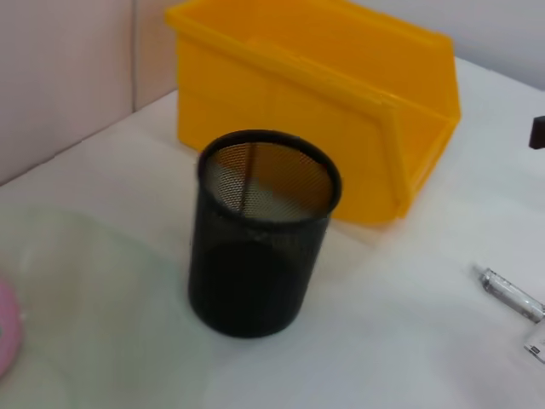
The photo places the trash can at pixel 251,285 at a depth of 0.299 metres.
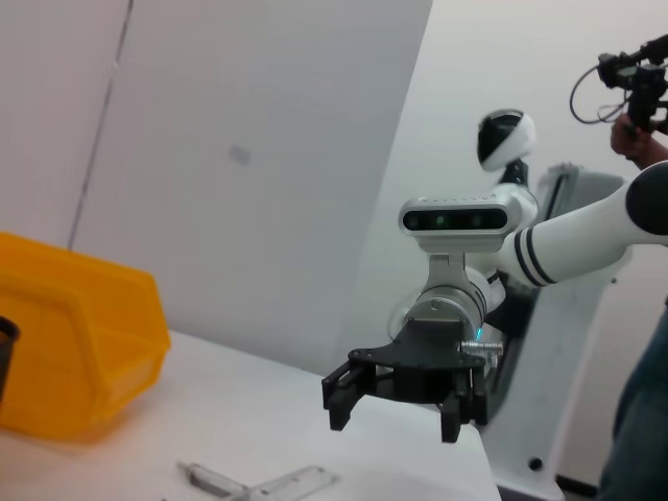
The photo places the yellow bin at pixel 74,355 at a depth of 0.465 metres.
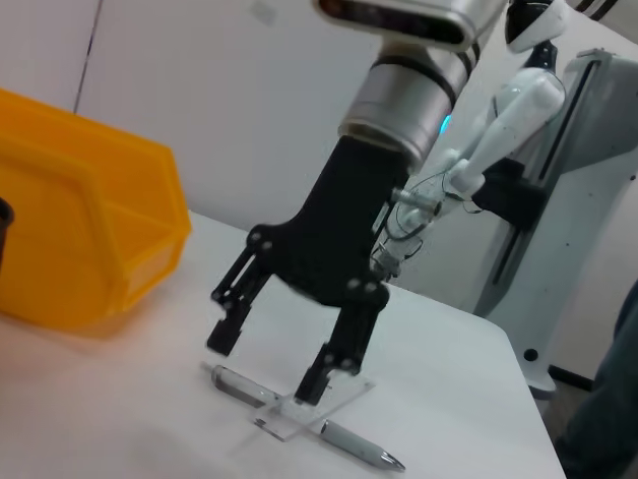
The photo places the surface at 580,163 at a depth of 1.899 metres.
